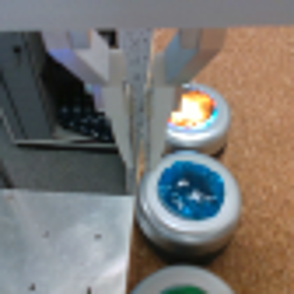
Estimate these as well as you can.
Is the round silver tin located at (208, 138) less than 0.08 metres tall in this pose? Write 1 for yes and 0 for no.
1
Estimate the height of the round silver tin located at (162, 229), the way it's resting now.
0.043 metres
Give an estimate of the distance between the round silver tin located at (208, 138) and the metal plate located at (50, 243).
0.535 metres
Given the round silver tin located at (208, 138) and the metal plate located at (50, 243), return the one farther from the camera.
The metal plate
